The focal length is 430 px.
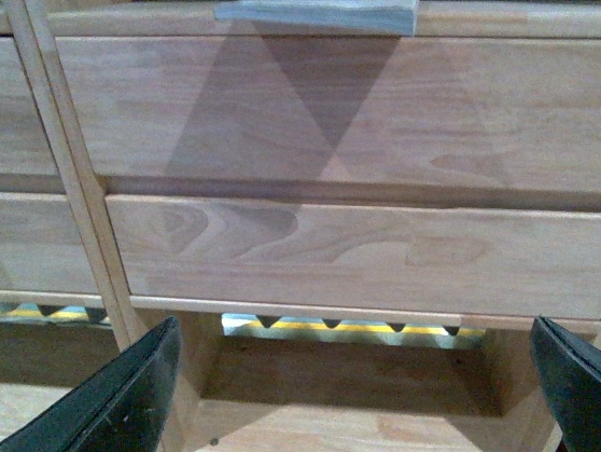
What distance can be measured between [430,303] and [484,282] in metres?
0.063

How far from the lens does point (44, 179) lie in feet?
1.520

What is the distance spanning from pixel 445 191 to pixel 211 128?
9.03 inches

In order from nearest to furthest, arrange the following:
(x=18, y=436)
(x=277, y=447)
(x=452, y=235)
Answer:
(x=18, y=436) < (x=452, y=235) < (x=277, y=447)

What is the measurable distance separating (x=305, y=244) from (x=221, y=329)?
1.679 feet

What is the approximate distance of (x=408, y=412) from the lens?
0.767m

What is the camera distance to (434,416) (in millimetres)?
755

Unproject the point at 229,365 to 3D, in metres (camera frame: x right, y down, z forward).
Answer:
(-0.145, 0.287, 0.883)

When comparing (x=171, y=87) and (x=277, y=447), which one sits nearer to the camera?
(x=171, y=87)

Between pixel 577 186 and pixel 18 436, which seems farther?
pixel 577 186

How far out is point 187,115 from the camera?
400mm

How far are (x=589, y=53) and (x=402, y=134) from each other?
0.521ft

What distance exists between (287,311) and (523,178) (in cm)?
29.2

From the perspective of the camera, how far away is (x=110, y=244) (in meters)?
0.490

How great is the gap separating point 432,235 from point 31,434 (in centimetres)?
40.7

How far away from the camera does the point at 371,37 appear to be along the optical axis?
0.352 m

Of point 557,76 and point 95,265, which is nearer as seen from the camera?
point 557,76

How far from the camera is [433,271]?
45.4 cm

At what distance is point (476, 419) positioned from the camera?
74.3 centimetres

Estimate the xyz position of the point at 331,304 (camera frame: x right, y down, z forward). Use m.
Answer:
(0.036, 0.091, 0.495)

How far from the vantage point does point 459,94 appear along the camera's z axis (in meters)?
0.360

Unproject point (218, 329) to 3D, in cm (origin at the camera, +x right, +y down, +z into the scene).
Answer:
(-16.7, 21.1, 87.5)

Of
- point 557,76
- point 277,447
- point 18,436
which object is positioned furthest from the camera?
point 277,447
